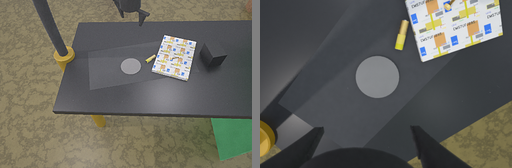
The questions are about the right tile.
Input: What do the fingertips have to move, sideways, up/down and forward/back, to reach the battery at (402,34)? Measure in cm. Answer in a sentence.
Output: The fingertips will meet the battery at (402,34) after a gripper-frame move of 5.0 cm to the right, 5.6 cm up and 20.2 cm forward.
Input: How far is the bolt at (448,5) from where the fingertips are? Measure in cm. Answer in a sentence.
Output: The straight-line distance between the gripper tips and the bolt at (448,5) is 25.0 cm.
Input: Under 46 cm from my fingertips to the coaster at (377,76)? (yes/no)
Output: Yes
